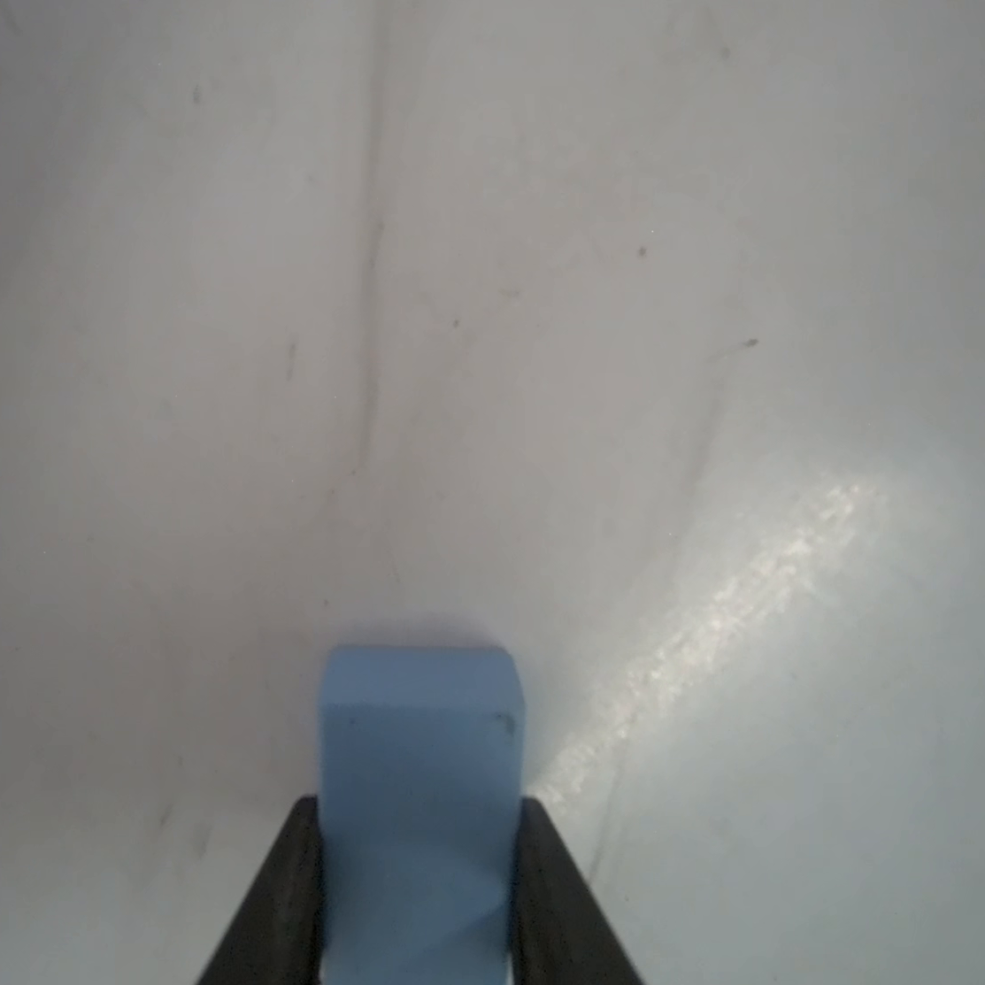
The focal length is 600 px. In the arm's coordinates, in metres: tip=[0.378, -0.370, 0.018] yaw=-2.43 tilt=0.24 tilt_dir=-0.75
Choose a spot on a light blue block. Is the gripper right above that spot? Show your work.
Light blue block: at (417, 715)
Where the gripper would land: (419, 834)
Gap right in the image ≈ 0.000 m
Gap up in the image ≈ 0.025 m
Image right, in the arm's axes = (cos(yaw), sin(yaw)) = (cos(-2.43), sin(-2.43)) = (-0.757, -0.653)
Image up, in the arm's axes = (-sin(yaw), cos(yaw)) = (0.653, -0.757)
Move = gap right × image right + gap up × image up = 0.000 × (-0.757, -0.653) + 0.025 × (0.653, -0.757) = (0.016, -0.019) m
Goal = tip + move = (0.378, -0.370) + (0.016, -0.019) = (0.394, -0.389) m
Distance to move = √(0.016² + (-0.019)²) = 0.025 m
Lined up (within 0.02 m)? 0.025 ≥ 0.02, so no
